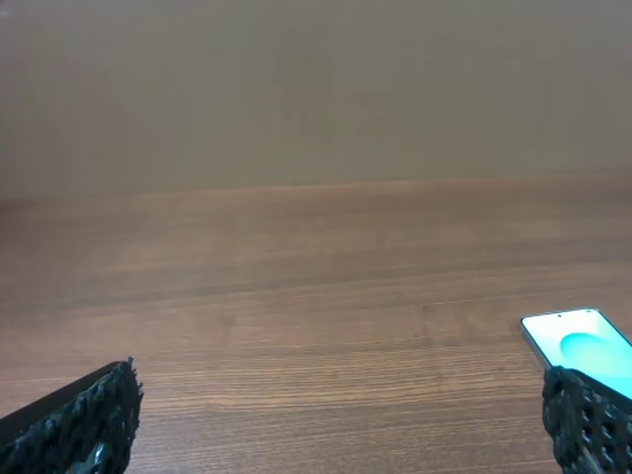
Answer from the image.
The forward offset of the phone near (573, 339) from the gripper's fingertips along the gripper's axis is 189 millimetres.
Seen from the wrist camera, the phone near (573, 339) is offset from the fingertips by 170 millimetres to the right.
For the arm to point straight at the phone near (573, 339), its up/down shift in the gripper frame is 144 millimetres down.
